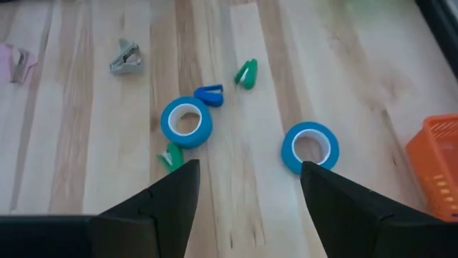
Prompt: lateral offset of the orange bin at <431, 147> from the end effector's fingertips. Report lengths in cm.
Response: 18.2 cm to the right

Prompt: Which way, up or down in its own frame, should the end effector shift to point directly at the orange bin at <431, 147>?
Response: down

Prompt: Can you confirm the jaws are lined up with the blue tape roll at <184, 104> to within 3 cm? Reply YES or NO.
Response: NO

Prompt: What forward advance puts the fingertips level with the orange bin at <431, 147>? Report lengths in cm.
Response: 10.3 cm

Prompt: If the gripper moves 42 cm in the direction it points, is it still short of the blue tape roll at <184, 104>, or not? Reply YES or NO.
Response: NO

